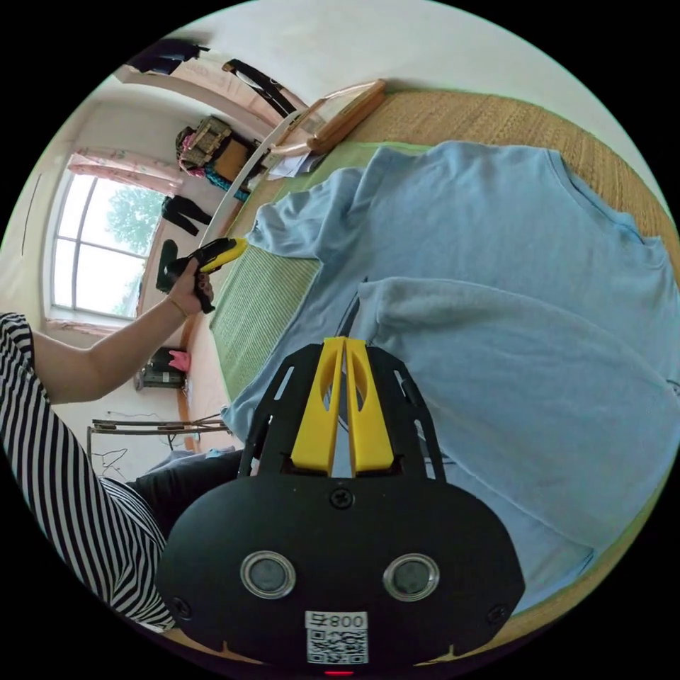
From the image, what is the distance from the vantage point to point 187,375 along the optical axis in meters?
2.482

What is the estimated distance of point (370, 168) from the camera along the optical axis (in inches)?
8.26

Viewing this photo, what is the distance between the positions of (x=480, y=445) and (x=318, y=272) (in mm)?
270

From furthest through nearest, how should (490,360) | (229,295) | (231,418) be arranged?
(229,295)
(231,418)
(490,360)

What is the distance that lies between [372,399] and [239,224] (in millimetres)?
722

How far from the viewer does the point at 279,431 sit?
67 mm

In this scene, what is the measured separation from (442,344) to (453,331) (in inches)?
0.61

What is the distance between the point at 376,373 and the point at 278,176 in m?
0.657

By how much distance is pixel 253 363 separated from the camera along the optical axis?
36.0 cm

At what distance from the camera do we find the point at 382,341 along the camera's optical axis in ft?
0.656

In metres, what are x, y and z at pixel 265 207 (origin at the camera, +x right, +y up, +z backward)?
(-0.193, 0.346, -0.401)

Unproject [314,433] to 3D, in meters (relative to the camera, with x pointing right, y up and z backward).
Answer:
(-0.011, -0.031, -0.068)

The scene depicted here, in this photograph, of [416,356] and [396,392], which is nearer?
[396,392]

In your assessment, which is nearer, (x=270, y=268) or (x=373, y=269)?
(x=373, y=269)

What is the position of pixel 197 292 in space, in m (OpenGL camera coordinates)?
(-0.243, 0.090, -0.273)

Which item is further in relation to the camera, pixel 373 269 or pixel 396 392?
pixel 373 269

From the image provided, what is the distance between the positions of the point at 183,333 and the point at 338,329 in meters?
3.343

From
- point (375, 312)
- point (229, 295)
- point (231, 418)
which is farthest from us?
point (229, 295)

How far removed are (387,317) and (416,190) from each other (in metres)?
0.174

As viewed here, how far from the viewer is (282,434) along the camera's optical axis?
0.217 ft

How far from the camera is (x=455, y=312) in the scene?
16.1 centimetres

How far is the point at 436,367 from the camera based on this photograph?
16.9 cm

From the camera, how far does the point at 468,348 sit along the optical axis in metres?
0.154
